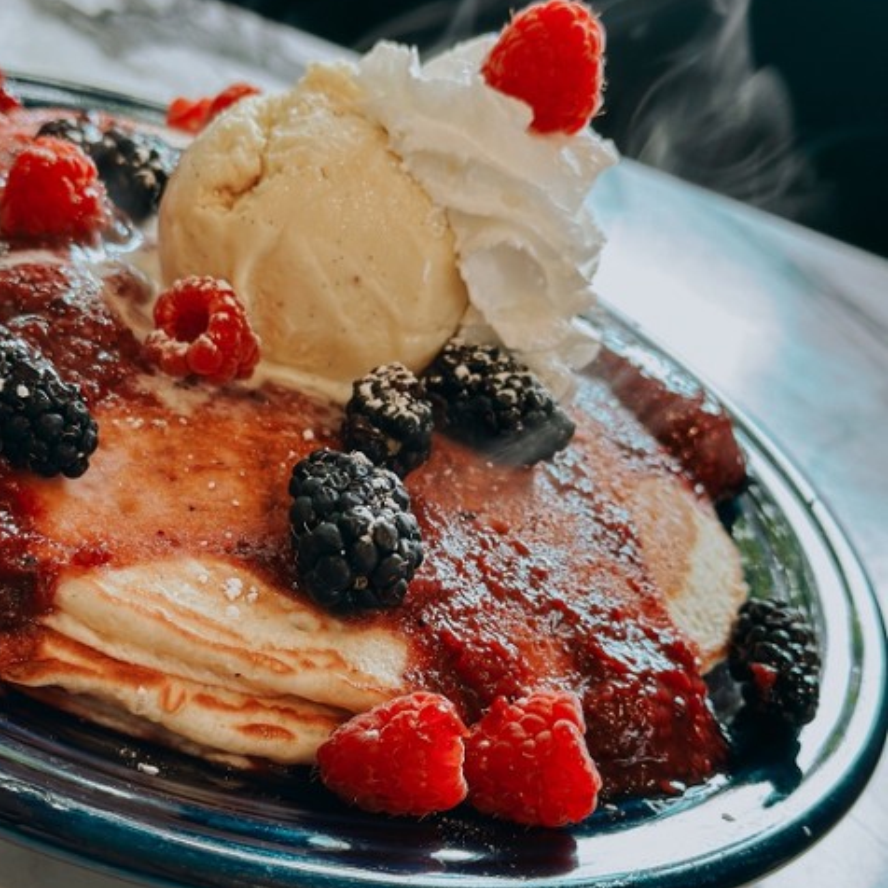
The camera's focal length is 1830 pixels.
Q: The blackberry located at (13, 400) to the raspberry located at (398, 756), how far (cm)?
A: 7.6cm
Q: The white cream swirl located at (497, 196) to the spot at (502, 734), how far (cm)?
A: 10.7cm
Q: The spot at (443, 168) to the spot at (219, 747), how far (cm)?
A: 12.0cm
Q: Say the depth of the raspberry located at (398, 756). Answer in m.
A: 0.258m
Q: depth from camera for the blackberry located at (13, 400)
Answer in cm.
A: 26.8cm
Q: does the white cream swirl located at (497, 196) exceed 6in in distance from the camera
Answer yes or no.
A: yes
